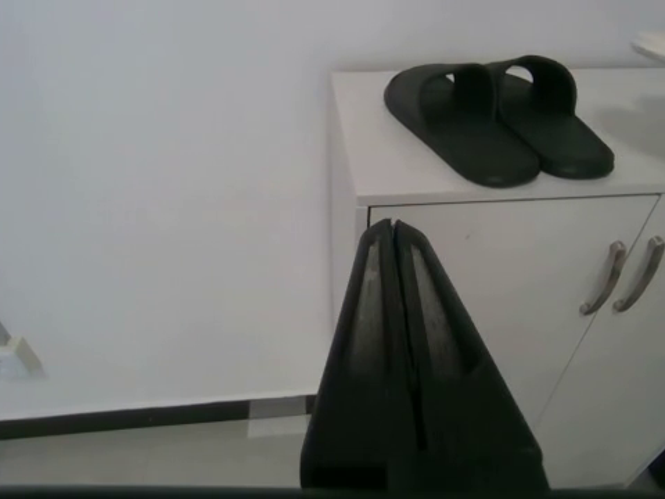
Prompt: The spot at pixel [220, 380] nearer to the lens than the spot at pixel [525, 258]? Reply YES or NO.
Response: NO.

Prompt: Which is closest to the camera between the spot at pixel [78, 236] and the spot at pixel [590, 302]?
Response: The spot at pixel [590, 302].

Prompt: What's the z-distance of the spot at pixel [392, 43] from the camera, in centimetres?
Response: 50.2 centimetres.

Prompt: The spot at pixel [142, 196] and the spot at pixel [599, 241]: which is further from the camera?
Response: The spot at pixel [142, 196].

